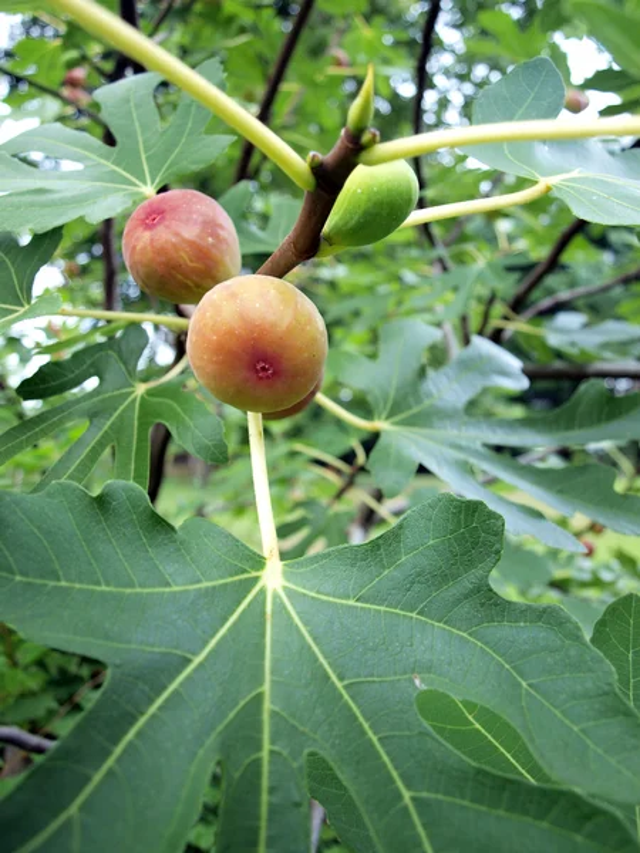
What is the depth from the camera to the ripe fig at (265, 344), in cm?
18.3
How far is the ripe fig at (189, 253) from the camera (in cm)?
21.5
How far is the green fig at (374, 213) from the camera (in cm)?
16.3
